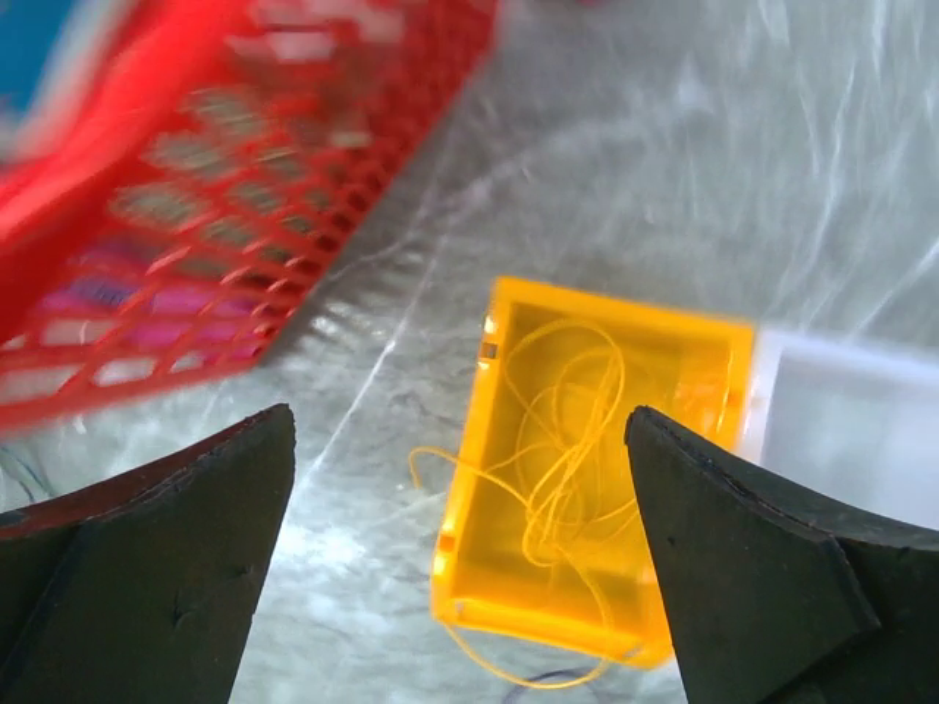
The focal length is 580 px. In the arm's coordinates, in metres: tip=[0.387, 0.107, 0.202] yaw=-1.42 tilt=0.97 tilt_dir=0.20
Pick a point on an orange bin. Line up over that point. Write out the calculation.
Orange bin: pixel (483, 559)
Spot straight below the gripper: (487, 412)
Error right in the image ≈ -0.007 m
Error up in the image ≈ -0.086 m
Image right, in the arm's axes = (cos(yaw), sin(yaw)) = (cos(-1.42), sin(-1.42)) = (0.150, -0.989)
Image up, in the arm's axes = (-sin(yaw), cos(yaw)) = (0.989, 0.150)
Move = error right × image right + error up × image up = -0.007 × (0.150, -0.989) + (-0.086) × (0.989, 0.150) = (-0.086, -0.006) m
New position = tip + move = (0.387, 0.107) + (-0.086, -0.006) = (0.301, 0.101) m
Length of the move = √((-0.086)² + (-0.006)²) = 0.086 m
Lined up before the move (within 0.02 m)? 0.086 ≥ 0.02, so no
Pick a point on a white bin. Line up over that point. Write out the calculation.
White bin: pixel (853, 412)
Spot straight below the gripper: (487, 412)
Error right in the image ≈ 0.205 m
Error up in the image ≈ -0.001 m
Image right, in the arm's axes = (cos(yaw), sin(yaw)) = (cos(-1.42), sin(-1.42)) = (0.150, -0.989)
Image up, in the arm's axes = (-sin(yaw), cos(yaw)) = (0.989, 0.150)
Move = error right × image right + error up × image up = 0.205 × (0.150, -0.989) + (-0.001) × (0.989, 0.150) = (0.030, -0.203) m
New position = tip + move = (0.387, 0.107) + (0.030, -0.203) = (0.417, -0.096) m
Length of the move = √(0.030² + (-0.203)²) = 0.205 m
Lined up before the move (within 0.02 m)? 0.205 ≥ 0.02, so no
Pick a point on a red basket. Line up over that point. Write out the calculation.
Red basket: pixel (220, 189)
Spot straight below the gripper: (487, 412)
Error right in the image ≈ -0.077 m
Error up in the image ≈ 0.070 m
Image right, in the arm's axes = (cos(yaw), sin(yaw)) = (cos(-1.42), sin(-1.42)) = (0.150, -0.989)
Image up, in the arm's axes = (-sin(yaw), cos(yaw)) = (0.989, 0.150)
Move = error right × image right + error up × image up = -0.077 × (0.150, -0.989) + 0.070 × (0.989, 0.150) = (0.058, 0.087) m
New position = tip + move = (0.387, 0.107) + (0.058, 0.087) = (0.445, 0.194) m
Length of the move = √(0.058² + 0.087²) = 0.105 m
Lined up before the move (within 0.02 m)? 0.105 ≥ 0.02, so no
